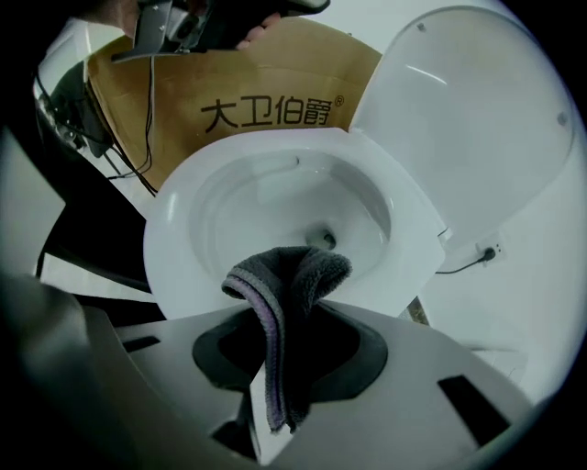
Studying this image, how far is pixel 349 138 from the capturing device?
0.259 metres

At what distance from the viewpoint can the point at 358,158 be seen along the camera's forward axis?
237 millimetres

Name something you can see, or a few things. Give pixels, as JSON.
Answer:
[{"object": "dark grey cloth", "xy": [290, 274]}, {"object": "cable", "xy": [490, 250]}]

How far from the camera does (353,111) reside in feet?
1.108

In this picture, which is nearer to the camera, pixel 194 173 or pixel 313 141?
pixel 194 173

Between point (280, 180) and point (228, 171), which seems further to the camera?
point (280, 180)

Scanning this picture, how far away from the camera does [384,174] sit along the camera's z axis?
0.220 meters

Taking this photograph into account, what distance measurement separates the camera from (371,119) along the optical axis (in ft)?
0.748

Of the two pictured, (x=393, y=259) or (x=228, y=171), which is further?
(x=228, y=171)

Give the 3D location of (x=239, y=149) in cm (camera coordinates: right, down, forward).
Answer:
(-9.4, -14.3, 20.8)

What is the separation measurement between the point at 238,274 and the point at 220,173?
0.196 meters

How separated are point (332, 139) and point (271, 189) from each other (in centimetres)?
17.1

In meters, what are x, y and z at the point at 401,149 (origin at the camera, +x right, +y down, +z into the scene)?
(0.207, -0.161, 0.204)

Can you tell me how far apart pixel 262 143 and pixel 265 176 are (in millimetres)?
77

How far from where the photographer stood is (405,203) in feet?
0.628

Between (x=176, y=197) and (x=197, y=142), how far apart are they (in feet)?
0.697

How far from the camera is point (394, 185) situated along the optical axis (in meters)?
0.207

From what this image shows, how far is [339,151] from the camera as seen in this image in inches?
9.51
